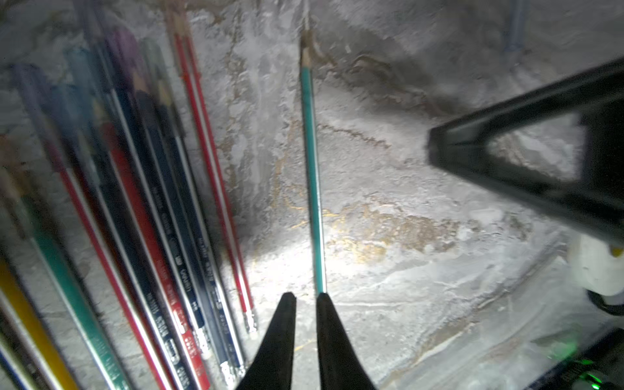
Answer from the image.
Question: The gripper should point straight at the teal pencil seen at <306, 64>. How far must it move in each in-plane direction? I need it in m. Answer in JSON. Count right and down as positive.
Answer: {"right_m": 0.000, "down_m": -0.090}

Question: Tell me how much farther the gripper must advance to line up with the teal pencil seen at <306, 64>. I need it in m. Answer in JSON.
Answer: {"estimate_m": 0.097}

